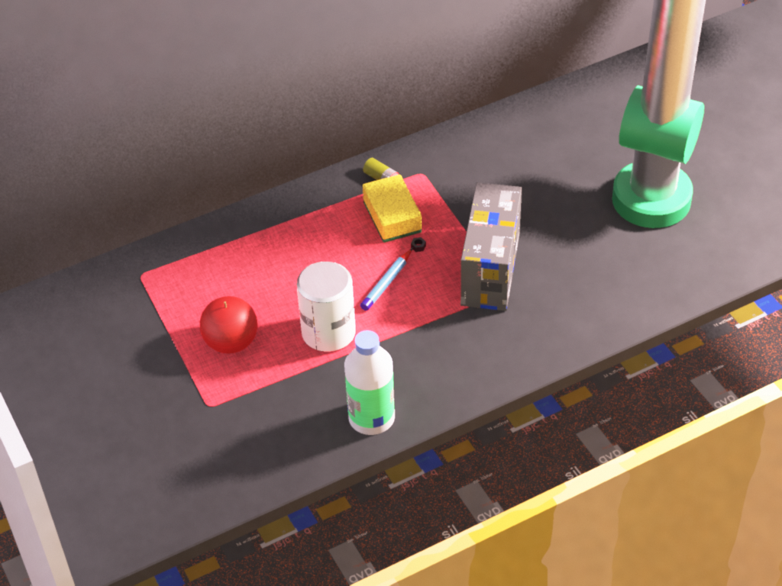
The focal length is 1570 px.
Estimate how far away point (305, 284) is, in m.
2.085
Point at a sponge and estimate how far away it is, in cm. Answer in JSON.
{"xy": [392, 208], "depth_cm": 227.8}
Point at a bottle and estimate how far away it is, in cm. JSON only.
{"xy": [369, 385], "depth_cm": 197.8}
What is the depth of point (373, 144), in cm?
275.0
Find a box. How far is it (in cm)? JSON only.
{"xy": [490, 246], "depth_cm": 214.1}
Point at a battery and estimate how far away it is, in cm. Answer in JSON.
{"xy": [378, 169], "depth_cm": 235.2}
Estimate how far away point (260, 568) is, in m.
3.005
